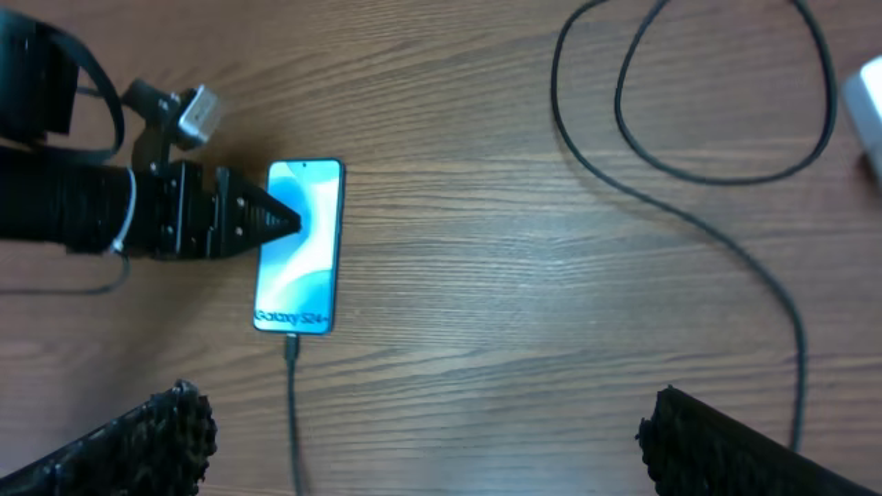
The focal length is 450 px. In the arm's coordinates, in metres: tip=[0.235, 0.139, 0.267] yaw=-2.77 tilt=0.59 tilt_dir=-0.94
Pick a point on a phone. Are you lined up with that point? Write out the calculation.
Phone: pixel (295, 298)
Spot straight below the gripper: (495, 335)
Offset right in the image ≈ -0.177 m
Offset up in the image ≈ 0.029 m
Image right, in the arm's axes = (cos(yaw), sin(yaw)) = (cos(-2.77), sin(-2.77)) = (-0.932, -0.363)
Image up, in the arm's axes = (-sin(yaw), cos(yaw)) = (0.363, -0.932)
Move = offset right * image right + offset up * image up = -0.177 * (-0.932, -0.363) + 0.029 * (0.363, -0.932) = (0.175, 0.037) m
Target = tip + move = (0.235, 0.139) + (0.175, 0.037) = (0.410, 0.176) m
Distance to move = sqrt(0.175^2 + 0.037^2) = 0.179 m
Lined up (within 0.02 m)? 0.179 >= 0.02, so no
